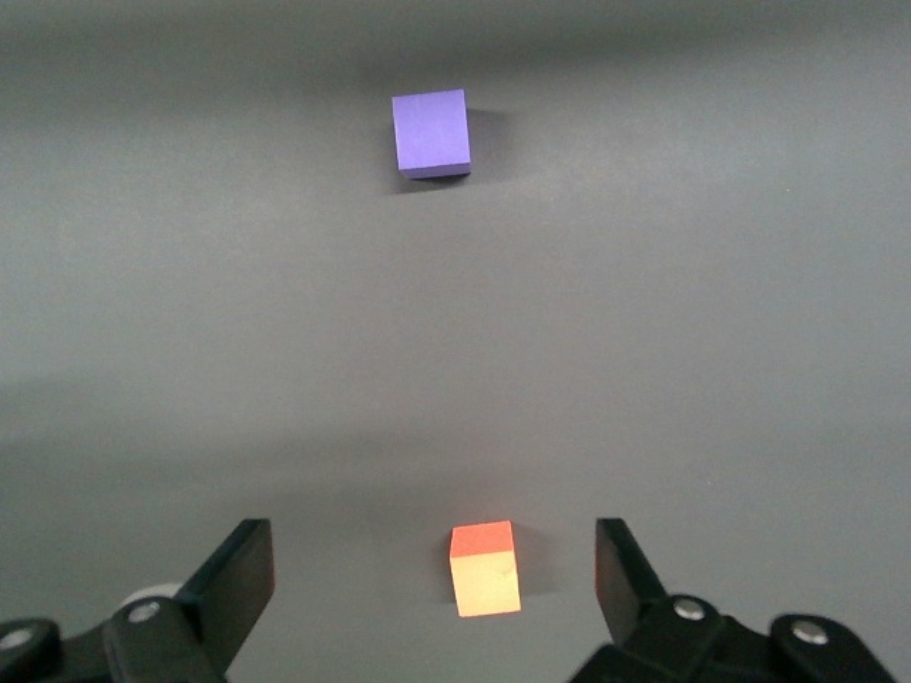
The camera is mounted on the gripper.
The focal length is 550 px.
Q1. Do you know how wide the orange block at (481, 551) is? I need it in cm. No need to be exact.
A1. roughly 6cm

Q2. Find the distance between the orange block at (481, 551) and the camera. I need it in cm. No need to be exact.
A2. roughly 52cm

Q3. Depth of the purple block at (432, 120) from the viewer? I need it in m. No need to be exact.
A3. roughly 0.45m

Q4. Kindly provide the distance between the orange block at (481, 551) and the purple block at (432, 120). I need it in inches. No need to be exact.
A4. roughly 15in

